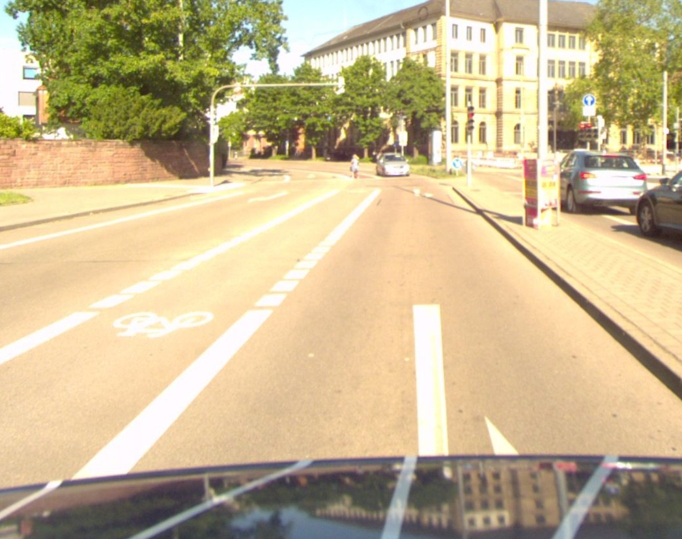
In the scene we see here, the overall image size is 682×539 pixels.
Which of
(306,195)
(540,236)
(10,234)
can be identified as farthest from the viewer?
(306,195)

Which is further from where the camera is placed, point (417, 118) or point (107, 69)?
point (417, 118)

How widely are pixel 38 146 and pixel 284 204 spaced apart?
14097 millimetres

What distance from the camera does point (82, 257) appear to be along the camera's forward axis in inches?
439

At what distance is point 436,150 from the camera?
217ft

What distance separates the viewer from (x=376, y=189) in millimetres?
26470

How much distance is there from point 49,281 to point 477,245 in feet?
22.0

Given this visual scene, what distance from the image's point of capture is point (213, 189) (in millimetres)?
29937

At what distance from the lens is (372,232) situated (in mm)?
12757

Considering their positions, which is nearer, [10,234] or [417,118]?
[10,234]

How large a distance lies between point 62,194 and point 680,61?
5746 centimetres

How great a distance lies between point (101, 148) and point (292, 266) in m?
24.6

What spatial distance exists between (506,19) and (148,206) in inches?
2605

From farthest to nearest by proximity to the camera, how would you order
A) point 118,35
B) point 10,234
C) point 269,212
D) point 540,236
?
point 118,35
point 269,212
point 10,234
point 540,236

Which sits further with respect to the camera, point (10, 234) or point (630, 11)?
point (630, 11)

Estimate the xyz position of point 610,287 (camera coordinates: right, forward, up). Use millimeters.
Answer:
(3049, 6484, -203)

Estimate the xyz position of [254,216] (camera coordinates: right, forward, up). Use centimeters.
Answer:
(-229, 1687, 153)

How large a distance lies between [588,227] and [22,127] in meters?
25.1

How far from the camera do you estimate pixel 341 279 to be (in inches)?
326

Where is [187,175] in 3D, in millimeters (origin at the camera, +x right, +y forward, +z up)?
(-9144, 37507, 5924)

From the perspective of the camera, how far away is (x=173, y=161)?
35719mm

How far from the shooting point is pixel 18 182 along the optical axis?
2752 cm

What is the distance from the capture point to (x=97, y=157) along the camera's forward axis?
30.4 m
